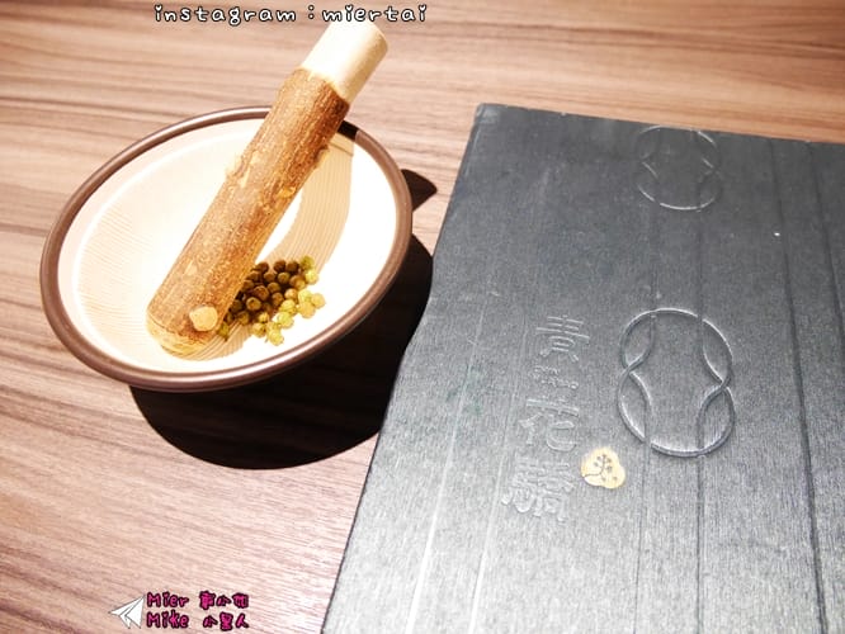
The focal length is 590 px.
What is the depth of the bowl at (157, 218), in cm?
23.7
